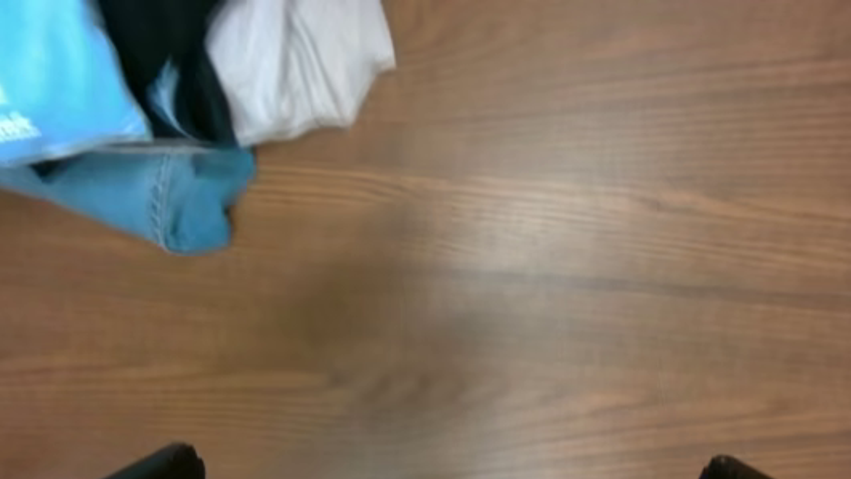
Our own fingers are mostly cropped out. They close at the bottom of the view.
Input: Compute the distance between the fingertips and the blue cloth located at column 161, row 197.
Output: Approximately 350mm.
